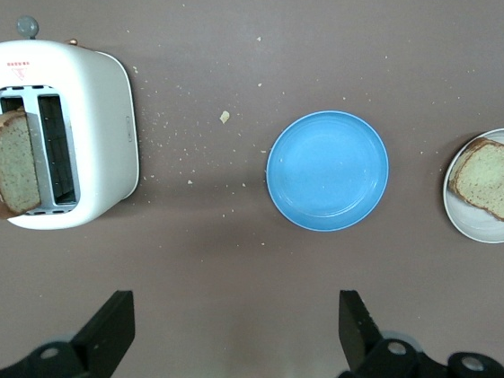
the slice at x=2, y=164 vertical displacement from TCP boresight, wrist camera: up by 4.8 cm
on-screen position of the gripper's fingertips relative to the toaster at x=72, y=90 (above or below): below
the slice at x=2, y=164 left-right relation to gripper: left
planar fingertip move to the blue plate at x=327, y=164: right by 12.2 cm, then up by 2.9 cm
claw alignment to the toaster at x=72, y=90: left by 20.3 cm, then up by 12.8 cm
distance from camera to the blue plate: 58.0 cm
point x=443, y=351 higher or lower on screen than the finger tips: lower
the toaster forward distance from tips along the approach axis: 23.9 cm
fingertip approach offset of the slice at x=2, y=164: 18.6 cm
